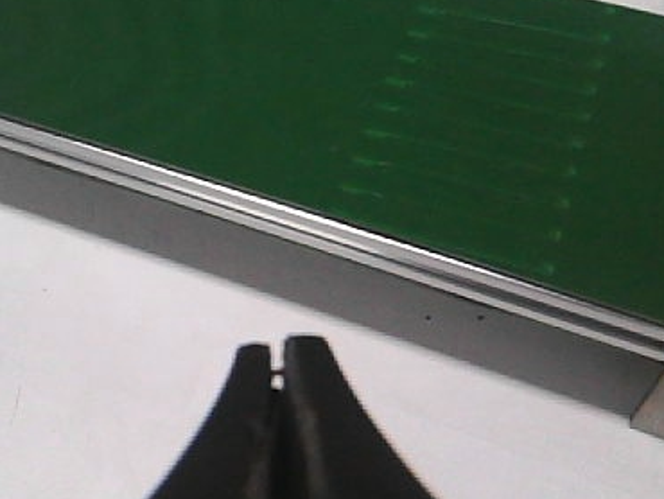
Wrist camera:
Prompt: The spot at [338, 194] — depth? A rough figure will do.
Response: 0.32 m

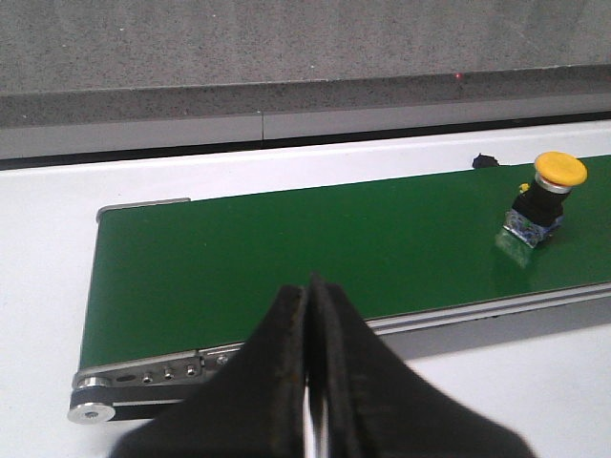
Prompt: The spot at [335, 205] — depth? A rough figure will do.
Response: 0.43 m

